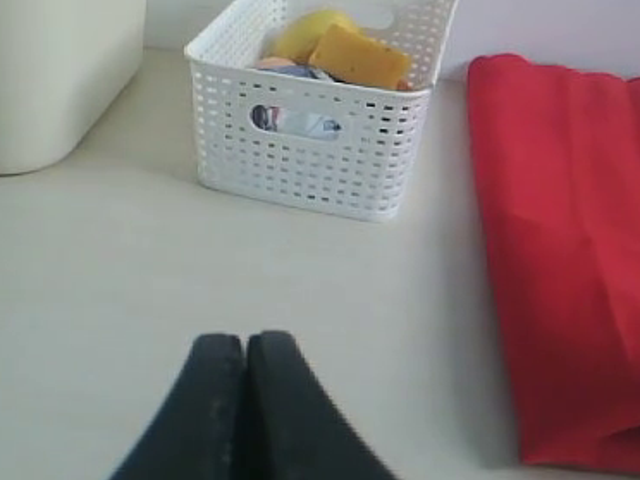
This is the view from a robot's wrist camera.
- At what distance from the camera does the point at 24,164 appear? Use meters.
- about 0.518 meters
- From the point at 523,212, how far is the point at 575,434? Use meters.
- about 0.153 meters
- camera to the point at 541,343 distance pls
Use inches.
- about 15.8 inches
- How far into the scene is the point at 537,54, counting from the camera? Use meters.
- about 0.682 meters
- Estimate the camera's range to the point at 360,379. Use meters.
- about 0.401 meters
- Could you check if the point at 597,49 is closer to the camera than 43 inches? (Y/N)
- Y
